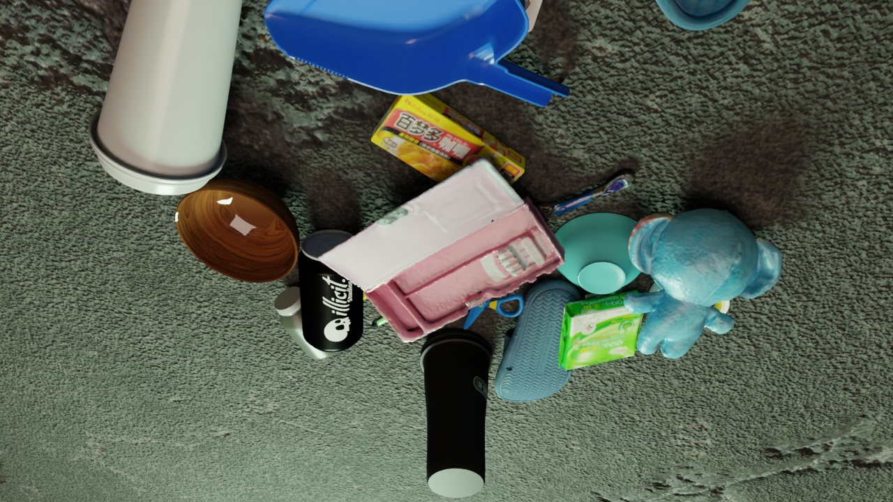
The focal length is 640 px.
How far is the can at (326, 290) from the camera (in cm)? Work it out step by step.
Opposite edges: (326, 230), (335, 351)
Physical size across the line of sight ≈ 15.6 cm
Size in pixels = √((335 - 326)² + (351 - 230)²) = 121 px
Distance = focal length × physical size / size in pixels = 640 × 15.6 / 121 = 82.5 cm
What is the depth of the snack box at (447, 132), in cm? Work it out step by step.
Opposite edges: (391, 105), (515, 181)
Physical size across the line of sight ≈ 15.5 cm
Size in pixels = √((515 - 391)² + (181 - 105)²) = 145 px
Distance = focal length × physical size / size in pixels = 640 × 15.5 / 145 = 68.4 cm
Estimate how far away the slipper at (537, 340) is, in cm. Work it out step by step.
Opposite edges: (561, 280), (525, 401)
Physical size across the line of sight ≈ 17.1 cm
Size in pixels = √((561 - 525)² + (401 - 280)²) = 126 px
Distance = focal length × physical size / size in pixels = 640 × 17.1 / 126 = 86.9 cm
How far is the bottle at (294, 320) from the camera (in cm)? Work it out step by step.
Opposite edges: (283, 290), (319, 359)
Physical size across the line of sight ≈ 11.1 cm
Size in pixels = √((319 - 283)² + (359 - 290)²) = 78 px
Distance = focal length × physical size / size in pixels = 640 × 11.1 / 78 = 91.1 cm
